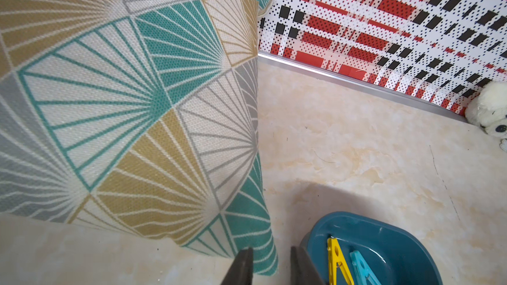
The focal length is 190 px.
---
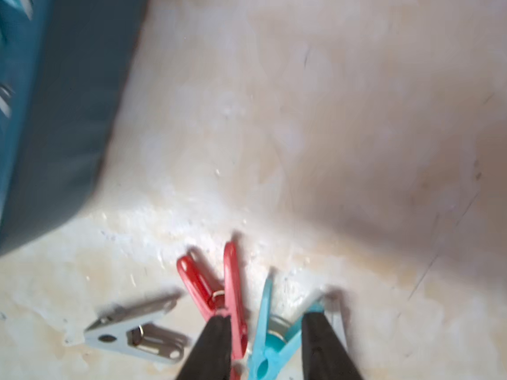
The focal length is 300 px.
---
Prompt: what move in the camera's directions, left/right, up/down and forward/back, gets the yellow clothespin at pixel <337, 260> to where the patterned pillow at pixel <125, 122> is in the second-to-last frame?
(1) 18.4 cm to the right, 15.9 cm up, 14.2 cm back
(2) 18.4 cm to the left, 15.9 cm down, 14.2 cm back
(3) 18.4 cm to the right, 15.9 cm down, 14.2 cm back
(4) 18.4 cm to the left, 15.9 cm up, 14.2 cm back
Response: 4

